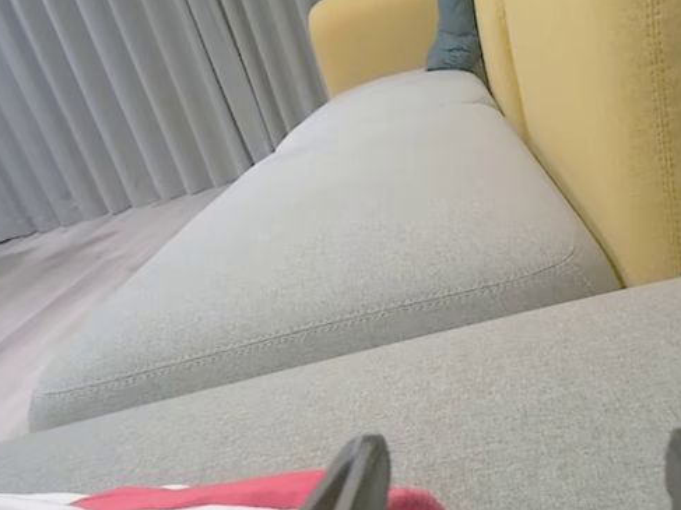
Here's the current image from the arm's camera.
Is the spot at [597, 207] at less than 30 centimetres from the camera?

No

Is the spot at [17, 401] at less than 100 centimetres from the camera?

No

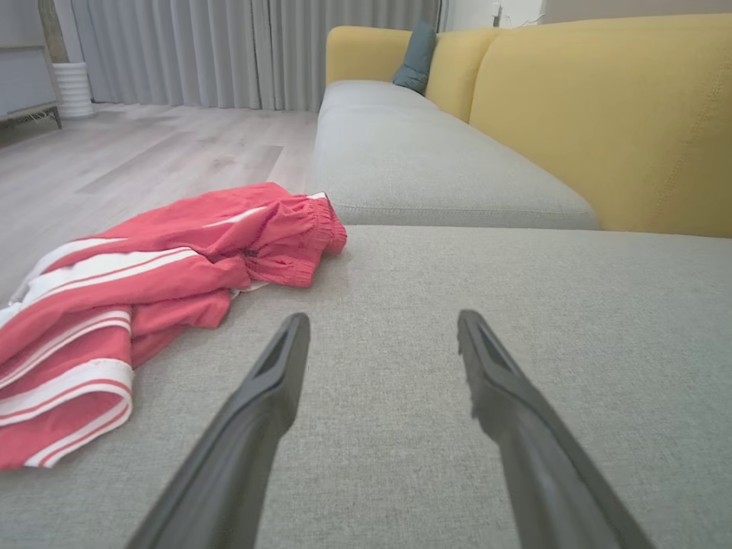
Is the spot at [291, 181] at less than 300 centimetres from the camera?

Yes

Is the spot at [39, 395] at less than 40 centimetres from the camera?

Yes

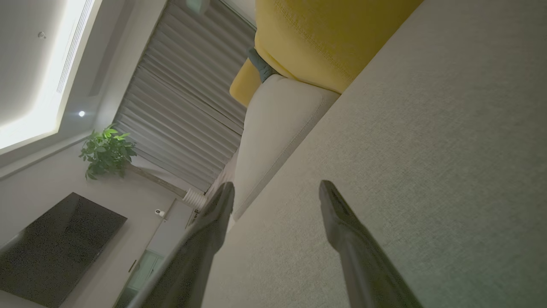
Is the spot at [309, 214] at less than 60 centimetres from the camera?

Yes

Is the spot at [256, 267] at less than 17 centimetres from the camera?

No

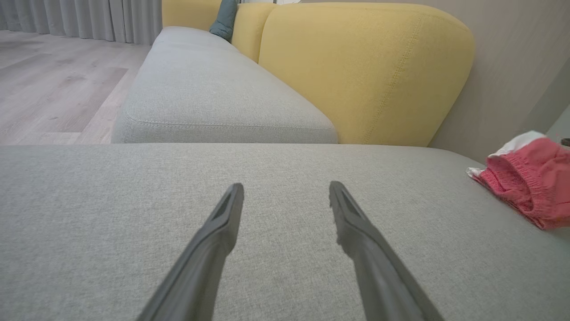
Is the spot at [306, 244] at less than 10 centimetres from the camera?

No

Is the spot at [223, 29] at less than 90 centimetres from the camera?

No

